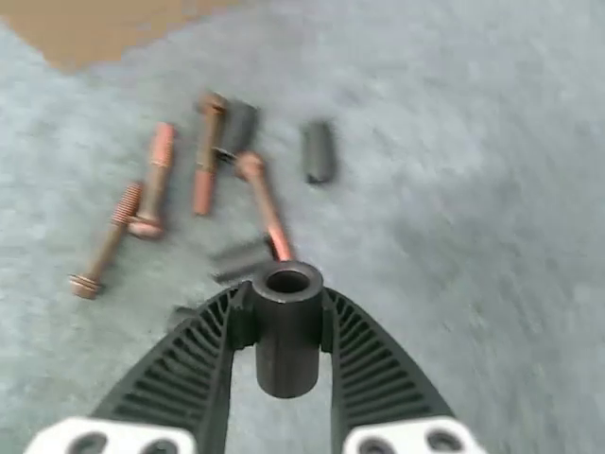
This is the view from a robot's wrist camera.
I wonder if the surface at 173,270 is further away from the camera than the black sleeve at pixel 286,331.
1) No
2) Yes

2

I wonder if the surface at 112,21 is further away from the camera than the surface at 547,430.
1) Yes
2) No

1

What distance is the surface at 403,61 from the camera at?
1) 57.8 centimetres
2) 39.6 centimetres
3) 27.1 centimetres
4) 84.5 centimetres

3

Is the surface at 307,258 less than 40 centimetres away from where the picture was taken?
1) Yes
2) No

1

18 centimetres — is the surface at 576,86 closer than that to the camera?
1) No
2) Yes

1

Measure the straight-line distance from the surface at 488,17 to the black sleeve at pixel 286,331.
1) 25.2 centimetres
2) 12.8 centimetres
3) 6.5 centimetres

1

